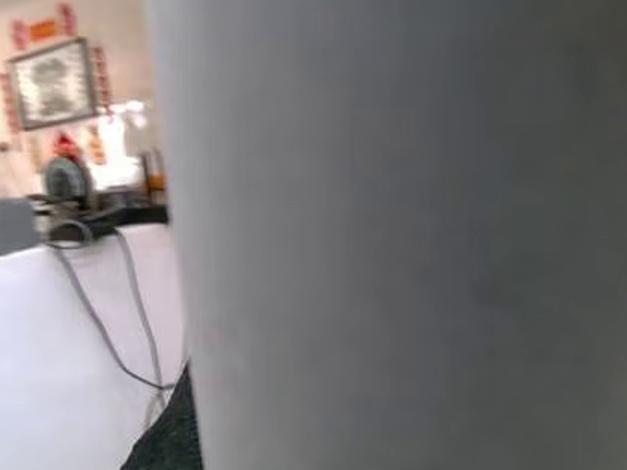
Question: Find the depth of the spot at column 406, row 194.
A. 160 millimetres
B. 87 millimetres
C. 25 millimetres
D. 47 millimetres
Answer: D.

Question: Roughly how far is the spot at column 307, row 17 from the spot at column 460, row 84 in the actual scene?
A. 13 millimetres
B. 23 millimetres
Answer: A.

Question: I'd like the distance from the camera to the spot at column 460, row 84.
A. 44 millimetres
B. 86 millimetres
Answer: A.

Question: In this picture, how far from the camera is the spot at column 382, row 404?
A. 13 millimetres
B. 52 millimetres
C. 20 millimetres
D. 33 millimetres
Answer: B.

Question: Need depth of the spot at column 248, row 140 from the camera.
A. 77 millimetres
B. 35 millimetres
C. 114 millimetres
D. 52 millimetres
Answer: D.

